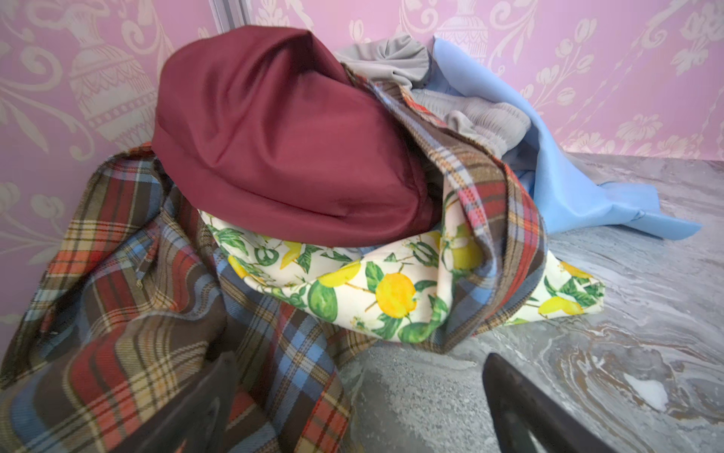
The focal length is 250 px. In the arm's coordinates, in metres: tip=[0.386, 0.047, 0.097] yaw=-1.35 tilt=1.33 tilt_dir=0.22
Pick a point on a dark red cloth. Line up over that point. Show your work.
Dark red cloth: pixel (280, 148)
Spot straight below the gripper: (358, 433)
Error right in the picture ≈ -0.045 m
Error up in the picture ≈ 0.105 m
Picture right, in the arm's axes = (cos(yaw), sin(yaw)) = (cos(-1.35), sin(-1.35)) = (0.219, -0.976)
Picture up, in the arm's axes = (-sin(yaw), cos(yaw)) = (0.976, 0.219)
Move = error right × picture right + error up × picture up = -0.045 × (0.219, -0.976) + 0.105 × (0.976, 0.219) = (0.093, 0.067) m
New position = tip + move = (0.386, 0.047) + (0.093, 0.067) = (0.479, 0.114) m
Distance to move = √(0.093² + 0.067²) = 0.115 m
Lined up already (within 0.02 m)? 0.115 ≥ 0.02, so no
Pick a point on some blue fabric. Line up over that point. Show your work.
Blue fabric: pixel (574, 203)
Spot straight below the gripper: (358, 433)
Error right in the picture ≈ 0.187 m
Error up in the picture ≈ 0.132 m
Picture right, in the arm's axes = (cos(yaw), sin(yaw)) = (cos(-1.35), sin(-1.35)) = (0.219, -0.976)
Picture up, in the arm's axes = (-sin(yaw), cos(yaw)) = (0.976, 0.219)
Move = error right × picture right + error up × picture up = 0.187 × (0.219, -0.976) + 0.132 × (0.976, 0.219) = (0.170, -0.154) m
New position = tip + move = (0.386, 0.047) + (0.170, -0.154) = (0.556, -0.107) m
Distance to move = √(0.170² + (-0.154)²) = 0.229 m
Lined up already (within 0.02 m)? 0.229 ≥ 0.02, so no
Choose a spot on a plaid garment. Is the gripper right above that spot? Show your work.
Plaid garment: pixel (141, 304)
Spot straight below the gripper: (358, 433)
Error right in the picture ≈ -0.167 m
Error up in the picture ≈ 0.074 m
Picture right, in the arm's axes = (cos(yaw), sin(yaw)) = (cos(-1.35), sin(-1.35)) = (0.219, -0.976)
Picture up, in the arm's axes = (-sin(yaw), cos(yaw)) = (0.976, 0.219)
Move = error right × picture right + error up × picture up = -0.167 × (0.219, -0.976) + 0.074 × (0.976, 0.219) = (0.036, 0.179) m
New position = tip + move = (0.386, 0.047) + (0.036, 0.179) = (0.422, 0.226) m
Distance to move = √(0.036² + 0.179²) = 0.183 m
Lined up (within 0.02 m)? 0.183 ≥ 0.02, so no
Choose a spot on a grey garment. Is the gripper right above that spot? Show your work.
Grey garment: pixel (393, 59)
Spot straight below the gripper: (358, 433)
Error right in the picture ≈ 0.051 m
Error up in the picture ≈ 0.346 m
Picture right, in the arm's axes = (cos(yaw), sin(yaw)) = (cos(-1.35), sin(-1.35)) = (0.219, -0.976)
Picture up, in the arm's axes = (-sin(yaw), cos(yaw)) = (0.976, 0.219)
Move = error right × picture right + error up × picture up = 0.051 × (0.219, -0.976) + 0.346 × (0.976, 0.219) = (0.349, 0.026) m
New position = tip + move = (0.386, 0.047) + (0.349, 0.026) = (0.735, 0.073) m
Distance to move = √(0.349² + 0.026²) = 0.350 m
Lined up (within 0.02 m)? 0.350 ≥ 0.02, so no
